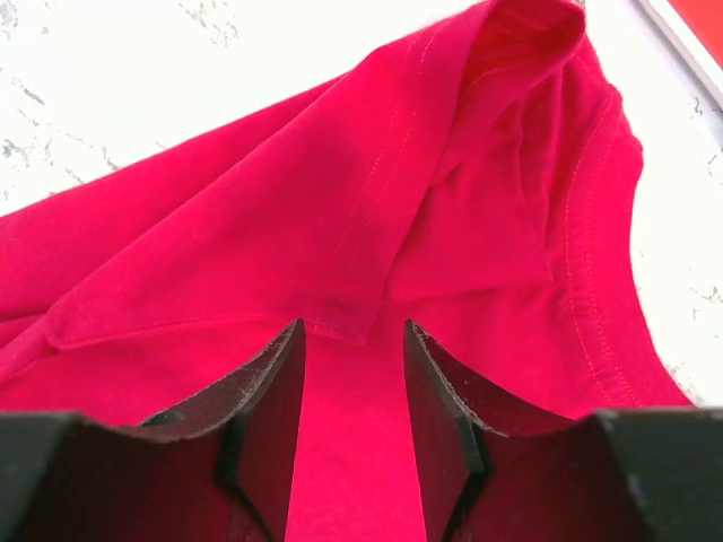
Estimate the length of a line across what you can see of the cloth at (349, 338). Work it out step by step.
Actual span ≈ 17.0 cm
Edges: (249, 117), (418, 491)
Span in the image = √((418 − 249)² + (491 − 117)²) = 410 px
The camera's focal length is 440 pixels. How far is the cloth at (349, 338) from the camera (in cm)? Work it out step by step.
Distance = focal length × actual span / span in the image = 440 × 17.0 / 410 = 18.2 cm
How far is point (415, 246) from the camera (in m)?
0.17
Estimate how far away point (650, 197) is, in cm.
18.4
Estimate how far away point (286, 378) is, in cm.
10.7
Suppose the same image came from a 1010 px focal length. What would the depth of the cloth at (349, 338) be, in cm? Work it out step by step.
Distance = focal length × actual span / span in the image = 1010 × 17.0 / 410 = 41.9 cm
